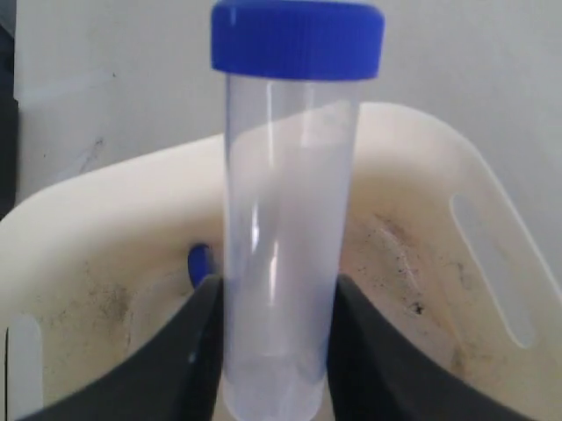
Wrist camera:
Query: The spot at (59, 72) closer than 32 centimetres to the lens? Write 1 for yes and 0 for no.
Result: 0
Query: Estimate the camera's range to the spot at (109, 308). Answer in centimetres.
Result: 31.1 centimetres.
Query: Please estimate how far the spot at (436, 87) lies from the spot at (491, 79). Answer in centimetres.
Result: 4.7 centimetres.
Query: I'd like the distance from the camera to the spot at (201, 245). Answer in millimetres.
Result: 323 millimetres.
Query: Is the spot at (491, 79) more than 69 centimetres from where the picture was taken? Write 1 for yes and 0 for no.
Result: 0
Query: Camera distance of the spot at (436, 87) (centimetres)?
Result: 38.1 centimetres.
